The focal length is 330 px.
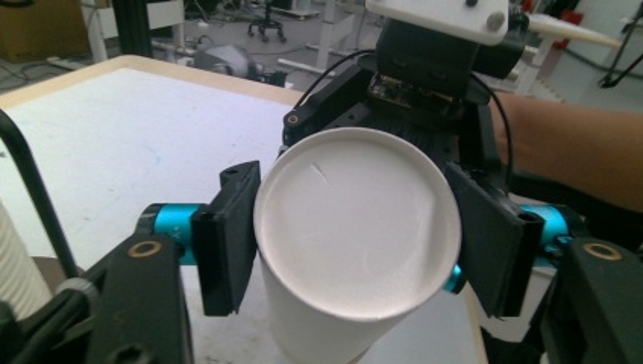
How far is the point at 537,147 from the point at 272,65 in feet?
8.575

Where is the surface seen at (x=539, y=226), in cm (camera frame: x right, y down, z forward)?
(4.6, 1.0, 7.0)

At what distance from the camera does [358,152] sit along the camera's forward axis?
0.095m

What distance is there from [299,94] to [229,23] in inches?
137.98

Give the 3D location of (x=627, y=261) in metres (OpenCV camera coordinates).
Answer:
(0.058, 0.015, 0.063)

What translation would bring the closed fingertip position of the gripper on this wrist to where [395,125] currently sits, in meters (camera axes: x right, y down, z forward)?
(0.028, -0.037, 0.056)

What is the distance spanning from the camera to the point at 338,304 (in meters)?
0.079

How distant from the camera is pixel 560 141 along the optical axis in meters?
0.275

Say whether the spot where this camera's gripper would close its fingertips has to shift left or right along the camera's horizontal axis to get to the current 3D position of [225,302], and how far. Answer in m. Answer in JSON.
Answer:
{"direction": "left", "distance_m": 0.033}

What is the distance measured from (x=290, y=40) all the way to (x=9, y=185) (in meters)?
3.482

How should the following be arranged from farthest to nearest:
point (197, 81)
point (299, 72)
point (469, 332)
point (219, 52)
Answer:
1. point (299, 72)
2. point (219, 52)
3. point (197, 81)
4. point (469, 332)

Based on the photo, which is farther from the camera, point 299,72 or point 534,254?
point 299,72

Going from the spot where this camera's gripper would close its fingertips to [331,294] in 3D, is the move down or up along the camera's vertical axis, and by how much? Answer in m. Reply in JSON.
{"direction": "down", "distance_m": 0.020}

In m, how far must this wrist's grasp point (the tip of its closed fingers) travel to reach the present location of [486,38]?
0.076

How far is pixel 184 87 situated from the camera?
1.642 feet

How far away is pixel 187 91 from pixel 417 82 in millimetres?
422

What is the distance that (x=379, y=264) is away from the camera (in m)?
0.084

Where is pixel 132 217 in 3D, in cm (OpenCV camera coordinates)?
(-15.5, 2.9, 26.9)

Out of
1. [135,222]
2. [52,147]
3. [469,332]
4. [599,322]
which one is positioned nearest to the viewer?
[599,322]

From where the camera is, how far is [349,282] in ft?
0.268

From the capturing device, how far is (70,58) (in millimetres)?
2099

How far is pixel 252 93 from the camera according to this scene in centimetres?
53.4

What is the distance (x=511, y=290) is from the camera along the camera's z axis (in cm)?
7.4

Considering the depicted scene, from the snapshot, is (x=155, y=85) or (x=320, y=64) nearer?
(x=155, y=85)

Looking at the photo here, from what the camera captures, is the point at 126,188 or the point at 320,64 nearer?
the point at 126,188

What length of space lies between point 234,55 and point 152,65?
147.1 centimetres
